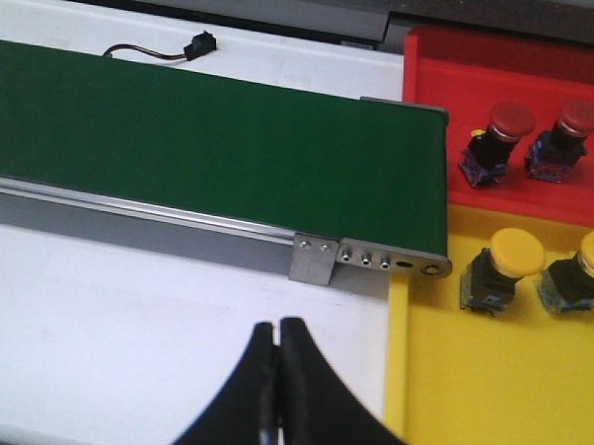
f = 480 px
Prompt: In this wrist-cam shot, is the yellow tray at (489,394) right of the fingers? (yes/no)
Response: yes

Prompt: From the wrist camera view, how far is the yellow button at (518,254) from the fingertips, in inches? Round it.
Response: 11 in

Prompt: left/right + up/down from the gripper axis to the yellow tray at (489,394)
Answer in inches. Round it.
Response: right: 6 in, down: 7 in

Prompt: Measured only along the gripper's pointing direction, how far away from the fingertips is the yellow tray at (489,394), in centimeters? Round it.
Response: 19 cm

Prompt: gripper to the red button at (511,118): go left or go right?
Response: right

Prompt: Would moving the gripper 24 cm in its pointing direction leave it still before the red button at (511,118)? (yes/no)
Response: yes

